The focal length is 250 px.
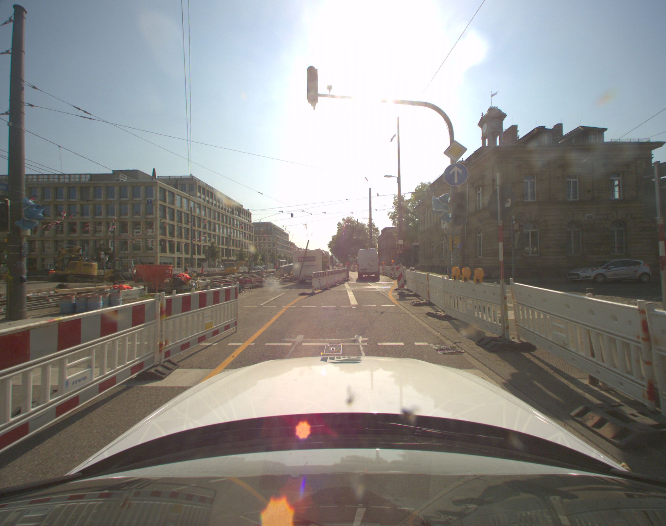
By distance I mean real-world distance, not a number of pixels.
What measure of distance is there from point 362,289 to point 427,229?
24130mm

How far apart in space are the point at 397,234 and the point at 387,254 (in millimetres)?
7000

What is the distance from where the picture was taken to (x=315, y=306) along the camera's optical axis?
8.73 metres

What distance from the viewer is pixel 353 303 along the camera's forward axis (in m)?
9.20

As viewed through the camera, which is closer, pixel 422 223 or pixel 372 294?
pixel 372 294

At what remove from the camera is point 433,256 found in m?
33.9

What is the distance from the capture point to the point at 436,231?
105 ft

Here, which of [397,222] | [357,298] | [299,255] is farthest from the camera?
[397,222]

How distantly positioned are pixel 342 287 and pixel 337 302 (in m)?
5.78

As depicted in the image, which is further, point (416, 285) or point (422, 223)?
point (422, 223)

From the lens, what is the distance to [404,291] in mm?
11535

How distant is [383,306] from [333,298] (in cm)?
270

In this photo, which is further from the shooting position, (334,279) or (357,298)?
(334,279)

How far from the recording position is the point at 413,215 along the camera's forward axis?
190 ft

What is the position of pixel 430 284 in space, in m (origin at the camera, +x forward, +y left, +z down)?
(8.34, -3.10, 0.76)

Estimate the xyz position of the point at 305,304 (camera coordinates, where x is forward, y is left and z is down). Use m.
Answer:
(9.13, 1.17, 1.56)

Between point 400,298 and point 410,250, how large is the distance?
59965 mm

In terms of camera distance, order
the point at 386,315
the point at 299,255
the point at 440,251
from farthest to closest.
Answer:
the point at 440,251 → the point at 299,255 → the point at 386,315

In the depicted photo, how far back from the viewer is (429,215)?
34.6 m

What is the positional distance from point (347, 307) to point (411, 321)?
255 centimetres

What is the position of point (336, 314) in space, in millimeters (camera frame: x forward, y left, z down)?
(7372, 20, 1543)

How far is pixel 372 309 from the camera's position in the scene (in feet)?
26.3

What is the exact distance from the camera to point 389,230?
6892cm
